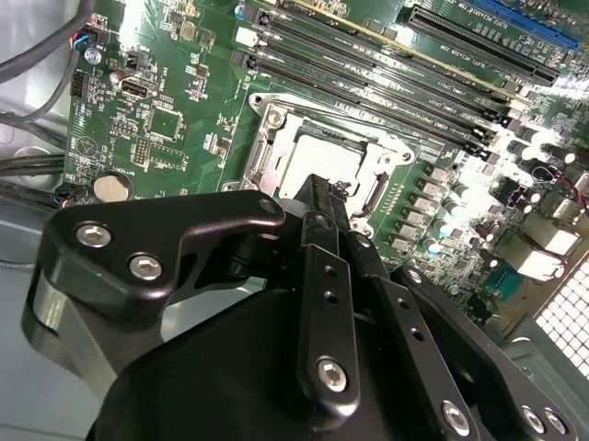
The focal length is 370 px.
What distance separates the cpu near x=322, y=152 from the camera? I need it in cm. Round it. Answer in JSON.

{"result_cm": 21}

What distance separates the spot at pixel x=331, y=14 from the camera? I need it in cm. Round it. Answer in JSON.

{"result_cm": 18}

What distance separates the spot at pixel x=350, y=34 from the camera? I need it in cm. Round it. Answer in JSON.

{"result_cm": 19}

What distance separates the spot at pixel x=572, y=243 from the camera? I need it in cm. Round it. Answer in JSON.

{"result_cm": 22}

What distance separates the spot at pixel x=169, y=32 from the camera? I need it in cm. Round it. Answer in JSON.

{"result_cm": 19}

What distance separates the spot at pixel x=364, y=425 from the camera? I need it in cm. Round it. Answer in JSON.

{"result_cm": 7}

